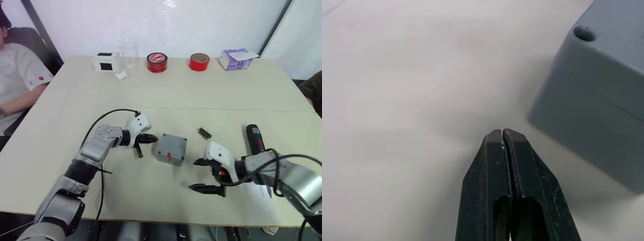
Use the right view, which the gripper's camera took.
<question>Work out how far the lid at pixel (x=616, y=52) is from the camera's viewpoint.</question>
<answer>2.6 inches</answer>
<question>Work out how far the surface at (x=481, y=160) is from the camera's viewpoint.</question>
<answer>2.7 inches</answer>
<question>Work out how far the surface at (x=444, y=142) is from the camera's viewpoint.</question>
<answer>3.8 inches</answer>
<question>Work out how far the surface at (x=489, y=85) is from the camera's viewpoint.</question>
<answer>4.6 inches</answer>
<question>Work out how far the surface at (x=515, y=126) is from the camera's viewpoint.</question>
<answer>4.1 inches</answer>
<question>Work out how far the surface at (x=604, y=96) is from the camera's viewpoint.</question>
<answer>2.9 inches</answer>
